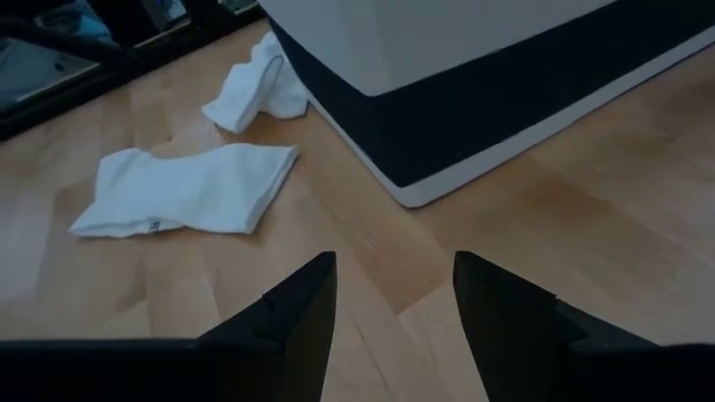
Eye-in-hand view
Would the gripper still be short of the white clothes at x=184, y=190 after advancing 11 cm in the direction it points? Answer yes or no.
Yes.
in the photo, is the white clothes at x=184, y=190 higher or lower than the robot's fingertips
Higher.
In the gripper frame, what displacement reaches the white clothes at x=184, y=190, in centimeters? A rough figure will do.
Left 16 cm, then down 4 cm, then forward 19 cm.
